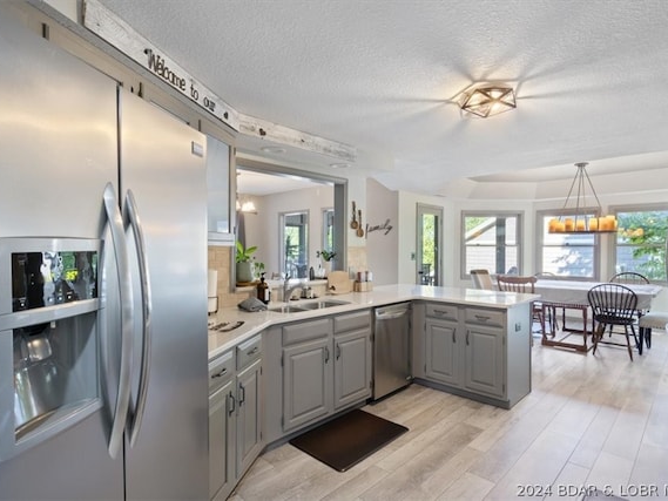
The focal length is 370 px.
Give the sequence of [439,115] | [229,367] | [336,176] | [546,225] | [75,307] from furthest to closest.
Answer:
[546,225] → [336,176] → [439,115] → [229,367] → [75,307]

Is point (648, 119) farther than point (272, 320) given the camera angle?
Yes

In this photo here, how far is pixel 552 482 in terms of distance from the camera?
221 centimetres

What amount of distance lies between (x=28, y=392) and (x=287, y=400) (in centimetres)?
194

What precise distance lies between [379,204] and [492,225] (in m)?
3.09

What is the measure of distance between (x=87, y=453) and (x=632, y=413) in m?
3.90

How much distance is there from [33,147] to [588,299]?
5815 millimetres

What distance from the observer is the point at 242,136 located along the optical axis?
2.74 meters

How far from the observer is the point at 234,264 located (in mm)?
2992

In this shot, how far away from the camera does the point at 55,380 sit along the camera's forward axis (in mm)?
857

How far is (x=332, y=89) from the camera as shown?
90.5 inches

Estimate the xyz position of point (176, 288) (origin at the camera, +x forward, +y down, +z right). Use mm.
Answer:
(1284, 134, -563)

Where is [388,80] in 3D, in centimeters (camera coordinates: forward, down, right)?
(218, -101, 32)

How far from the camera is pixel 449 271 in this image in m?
7.14

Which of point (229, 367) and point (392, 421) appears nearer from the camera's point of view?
point (229, 367)

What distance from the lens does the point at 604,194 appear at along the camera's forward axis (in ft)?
21.8

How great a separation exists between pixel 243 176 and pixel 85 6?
449 cm

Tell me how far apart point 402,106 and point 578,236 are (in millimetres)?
6062

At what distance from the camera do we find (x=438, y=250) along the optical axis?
6872mm

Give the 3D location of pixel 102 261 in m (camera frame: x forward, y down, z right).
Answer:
(0.93, 0.03, -0.60)

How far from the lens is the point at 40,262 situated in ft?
2.56

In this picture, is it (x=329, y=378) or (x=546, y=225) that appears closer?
(x=329, y=378)

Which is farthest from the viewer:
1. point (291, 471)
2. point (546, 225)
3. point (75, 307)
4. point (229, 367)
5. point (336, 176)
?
point (546, 225)
